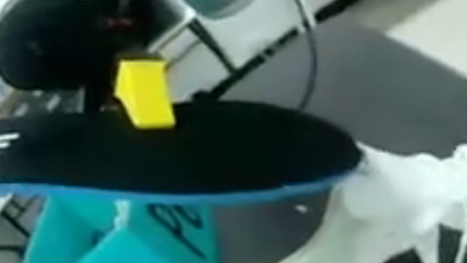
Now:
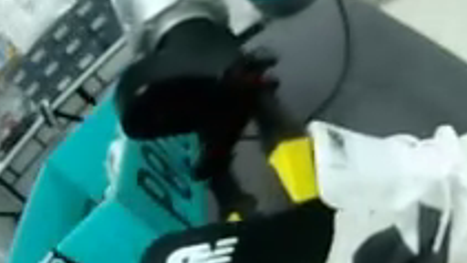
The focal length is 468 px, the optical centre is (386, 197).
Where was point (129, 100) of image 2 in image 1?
moved
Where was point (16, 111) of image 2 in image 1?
hidden
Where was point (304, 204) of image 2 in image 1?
moved
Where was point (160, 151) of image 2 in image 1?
hidden
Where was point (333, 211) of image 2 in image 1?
moved
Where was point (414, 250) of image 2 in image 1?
out of view
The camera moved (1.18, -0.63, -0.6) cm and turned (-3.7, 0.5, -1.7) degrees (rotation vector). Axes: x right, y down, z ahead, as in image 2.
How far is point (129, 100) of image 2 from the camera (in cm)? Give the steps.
Match in image 1: it moved, so can't triangulate
Depth by eye ~ 28.8 cm
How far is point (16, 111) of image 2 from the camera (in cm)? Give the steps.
Match in image 1: hidden, so can't triangulate
Depth by eye ~ 246.2 cm
